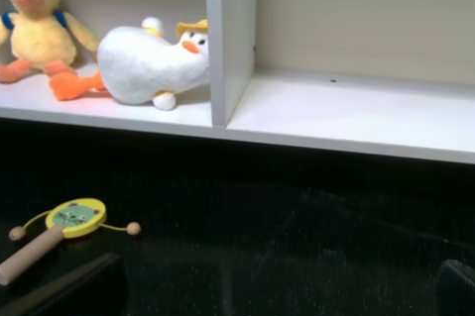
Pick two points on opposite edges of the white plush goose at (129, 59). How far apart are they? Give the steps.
Real span ≈ 7.6 cm
Endpoints: (129, 103), (130, 27)
Apparent span = sqrt((130 - 129)^2 + (103 - 27)^2) = 76 px
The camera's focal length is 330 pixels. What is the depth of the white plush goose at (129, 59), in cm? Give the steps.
Distance from the camera = focal length * real span / apparent span = 330 * 7.6 / 76 = 33.0 cm
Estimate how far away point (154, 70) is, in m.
0.321
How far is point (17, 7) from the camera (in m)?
0.369
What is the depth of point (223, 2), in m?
0.265
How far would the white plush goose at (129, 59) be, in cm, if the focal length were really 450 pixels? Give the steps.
Distance from the camera = focal length * real span / apparent span = 450 * 7.6 / 76 = 45.0 cm
